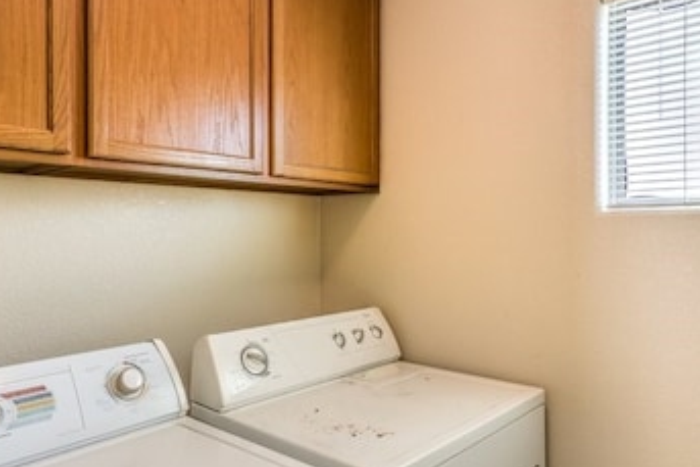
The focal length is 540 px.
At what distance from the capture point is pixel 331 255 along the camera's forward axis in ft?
6.94

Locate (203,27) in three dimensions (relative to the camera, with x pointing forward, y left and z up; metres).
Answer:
(1.38, 0.37, 0.52)

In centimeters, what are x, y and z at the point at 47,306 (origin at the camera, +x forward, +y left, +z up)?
(138, 80, -20)

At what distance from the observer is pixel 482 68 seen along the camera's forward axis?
171 centimetres

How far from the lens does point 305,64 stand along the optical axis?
5.45 ft

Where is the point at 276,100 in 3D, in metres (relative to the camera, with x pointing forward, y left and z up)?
(1.56, 0.21, 0.37)

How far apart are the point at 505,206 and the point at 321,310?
863mm

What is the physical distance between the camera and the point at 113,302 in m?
1.51

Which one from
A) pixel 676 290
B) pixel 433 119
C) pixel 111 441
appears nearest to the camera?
pixel 111 441

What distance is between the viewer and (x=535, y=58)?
62.9 inches

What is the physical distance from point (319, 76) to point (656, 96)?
3.07 ft

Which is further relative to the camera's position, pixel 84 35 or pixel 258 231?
pixel 258 231

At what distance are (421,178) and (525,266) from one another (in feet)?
1.52

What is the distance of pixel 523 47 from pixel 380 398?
109cm

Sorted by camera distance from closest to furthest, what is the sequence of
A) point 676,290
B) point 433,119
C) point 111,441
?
point 111,441
point 676,290
point 433,119

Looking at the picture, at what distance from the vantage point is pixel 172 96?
4.29 ft

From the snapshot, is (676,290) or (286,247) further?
(286,247)

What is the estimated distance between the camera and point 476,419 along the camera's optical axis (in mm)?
1287

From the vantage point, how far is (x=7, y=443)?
1.01 metres

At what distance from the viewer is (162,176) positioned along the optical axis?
141 centimetres

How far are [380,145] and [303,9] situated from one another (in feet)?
1.74

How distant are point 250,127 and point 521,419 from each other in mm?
1070
